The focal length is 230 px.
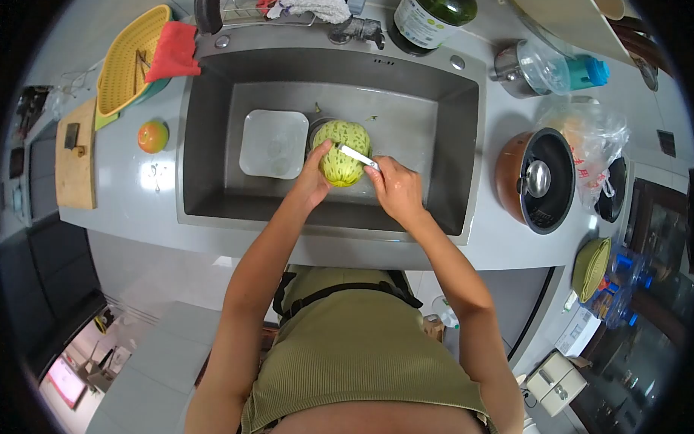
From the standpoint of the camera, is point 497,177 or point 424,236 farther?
point 497,177

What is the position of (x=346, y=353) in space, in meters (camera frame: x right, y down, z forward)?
(-0.001, 0.141, 0.212)

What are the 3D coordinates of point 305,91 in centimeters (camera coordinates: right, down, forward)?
(-11.4, -34.5, 56.4)

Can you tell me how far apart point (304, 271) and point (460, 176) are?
41.3 centimetres

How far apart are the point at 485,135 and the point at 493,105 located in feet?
0.261

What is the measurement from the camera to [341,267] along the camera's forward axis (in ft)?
1.495

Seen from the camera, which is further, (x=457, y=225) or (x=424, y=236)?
(x=457, y=225)

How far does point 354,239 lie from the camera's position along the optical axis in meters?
0.442

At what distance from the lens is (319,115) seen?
588 mm

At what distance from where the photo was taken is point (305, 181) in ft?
1.277

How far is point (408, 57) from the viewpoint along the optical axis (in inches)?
14.86

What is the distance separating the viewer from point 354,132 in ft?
1.285

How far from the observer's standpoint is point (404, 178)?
1.159ft

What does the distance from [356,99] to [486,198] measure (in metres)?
0.424

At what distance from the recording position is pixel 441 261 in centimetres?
35.4

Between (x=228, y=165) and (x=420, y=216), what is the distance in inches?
20.72

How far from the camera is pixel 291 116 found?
55.6 cm

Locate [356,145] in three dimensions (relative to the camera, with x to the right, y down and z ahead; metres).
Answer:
(0.017, -0.123, 0.387)

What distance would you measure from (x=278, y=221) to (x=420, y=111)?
50.2 cm

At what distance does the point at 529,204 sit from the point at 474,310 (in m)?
0.339
